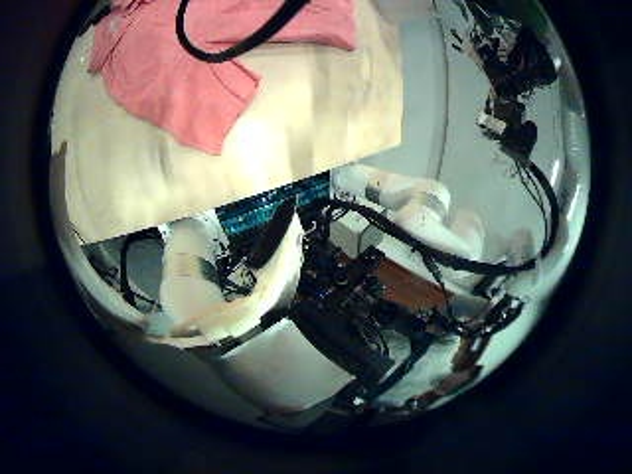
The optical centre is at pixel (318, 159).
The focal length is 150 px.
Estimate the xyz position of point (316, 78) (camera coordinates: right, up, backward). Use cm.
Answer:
(-0.3, 18.3, -30.7)

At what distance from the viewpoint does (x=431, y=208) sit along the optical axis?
0.773 feet

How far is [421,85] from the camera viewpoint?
81.8 centimetres

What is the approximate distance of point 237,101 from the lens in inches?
8.17

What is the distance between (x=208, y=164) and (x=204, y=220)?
0.12 meters

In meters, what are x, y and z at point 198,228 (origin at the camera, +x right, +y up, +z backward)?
(-0.221, -0.125, -0.211)

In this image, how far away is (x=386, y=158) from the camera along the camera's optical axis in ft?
3.93

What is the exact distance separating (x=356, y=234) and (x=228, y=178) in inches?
42.00

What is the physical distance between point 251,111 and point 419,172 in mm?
1185

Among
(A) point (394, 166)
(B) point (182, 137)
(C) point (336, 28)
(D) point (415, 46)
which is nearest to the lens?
(B) point (182, 137)

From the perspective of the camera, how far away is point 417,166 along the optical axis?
3.300 ft

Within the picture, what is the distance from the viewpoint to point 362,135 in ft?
1.48

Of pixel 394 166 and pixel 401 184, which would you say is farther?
pixel 394 166

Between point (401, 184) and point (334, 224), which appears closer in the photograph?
point (401, 184)

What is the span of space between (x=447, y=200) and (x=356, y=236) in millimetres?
954

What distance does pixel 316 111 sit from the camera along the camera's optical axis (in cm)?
32.8

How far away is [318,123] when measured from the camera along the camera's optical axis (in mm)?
339

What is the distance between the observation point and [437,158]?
874 mm

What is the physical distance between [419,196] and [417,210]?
0.127ft

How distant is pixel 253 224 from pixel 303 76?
0.36m

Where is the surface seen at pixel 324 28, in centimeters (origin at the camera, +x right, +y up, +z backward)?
(1.4, 28.6, -25.6)

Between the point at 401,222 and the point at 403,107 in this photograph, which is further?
the point at 403,107

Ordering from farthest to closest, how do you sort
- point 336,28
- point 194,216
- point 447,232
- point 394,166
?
point 394,166 > point 336,28 > point 194,216 > point 447,232
